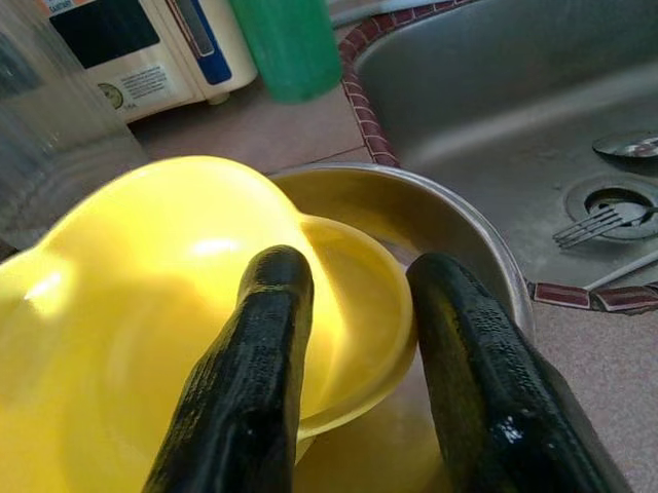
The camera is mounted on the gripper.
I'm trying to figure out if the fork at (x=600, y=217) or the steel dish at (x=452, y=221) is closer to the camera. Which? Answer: the steel dish
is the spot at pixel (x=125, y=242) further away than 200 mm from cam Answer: no
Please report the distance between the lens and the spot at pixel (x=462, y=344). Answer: ~68 mm
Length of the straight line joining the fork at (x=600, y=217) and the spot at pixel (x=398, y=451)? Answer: ~332 mm
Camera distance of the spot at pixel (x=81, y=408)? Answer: ~133 mm
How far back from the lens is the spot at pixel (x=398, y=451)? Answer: ~129 mm
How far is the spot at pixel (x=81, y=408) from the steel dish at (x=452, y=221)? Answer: ~142 mm
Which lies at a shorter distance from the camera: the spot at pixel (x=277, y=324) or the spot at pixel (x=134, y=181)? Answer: the spot at pixel (x=277, y=324)
